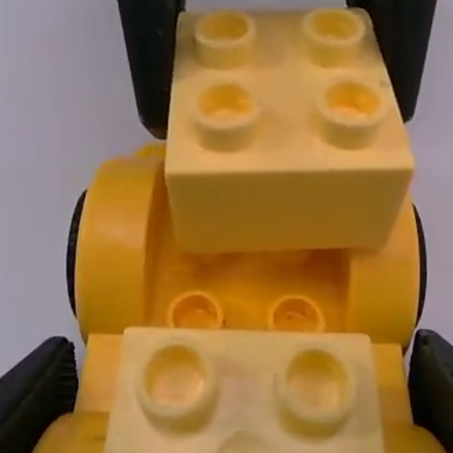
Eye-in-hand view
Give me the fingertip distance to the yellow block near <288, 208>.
approx. 38 mm
